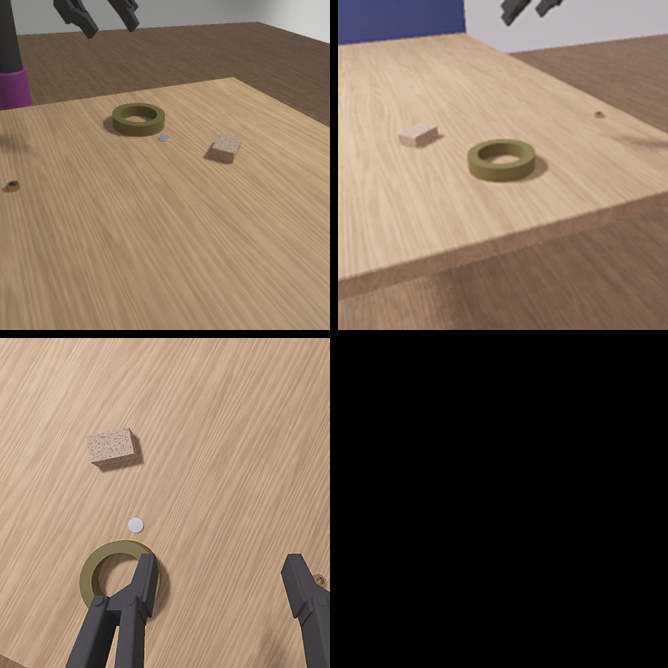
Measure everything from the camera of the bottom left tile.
To be in line with the coin, the fingertips should slide 109mm left.
The remaining forward travel before the fingers are even with the box is 225mm.
Looking down the gripper's axis, the fingertips are behind the roll of tape by 103mm.
